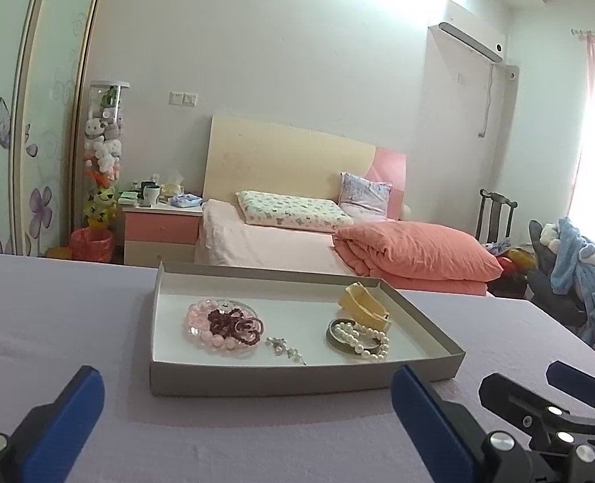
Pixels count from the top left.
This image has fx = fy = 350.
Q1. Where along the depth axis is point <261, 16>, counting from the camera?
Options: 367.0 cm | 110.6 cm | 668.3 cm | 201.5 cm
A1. 201.5 cm

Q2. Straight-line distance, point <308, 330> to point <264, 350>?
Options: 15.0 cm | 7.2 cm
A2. 7.2 cm

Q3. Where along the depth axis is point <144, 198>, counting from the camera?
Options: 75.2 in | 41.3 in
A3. 75.2 in

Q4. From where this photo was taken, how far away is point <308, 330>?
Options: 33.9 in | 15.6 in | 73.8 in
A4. 15.6 in

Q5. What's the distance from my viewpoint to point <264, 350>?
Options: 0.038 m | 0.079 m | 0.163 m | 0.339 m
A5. 0.339 m

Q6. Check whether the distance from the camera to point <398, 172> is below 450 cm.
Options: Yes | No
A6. Yes

